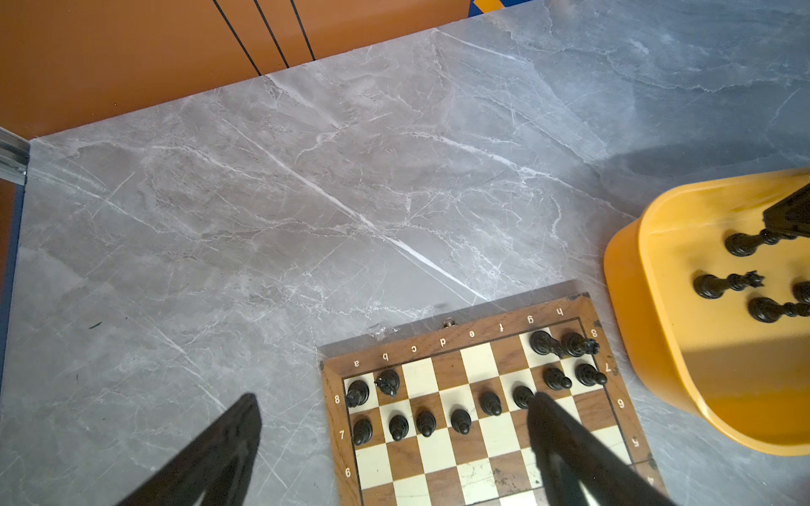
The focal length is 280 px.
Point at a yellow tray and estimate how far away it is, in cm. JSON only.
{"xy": [727, 366], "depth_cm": 23.3}
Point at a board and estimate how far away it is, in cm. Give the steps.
Location: (468, 359)
Edge pixels: (329, 431), (626, 392)
Apparent size = √((626 − 329)² + (431 − 392)²) = 300 px
Real size ≈ 23.9 cm
Depth = focal length × real size ÷ apparent size = 280 × 23.9 ÷ 300 = 22.3 cm
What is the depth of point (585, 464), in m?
0.068
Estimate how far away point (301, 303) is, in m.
0.278
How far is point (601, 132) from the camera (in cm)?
29.5
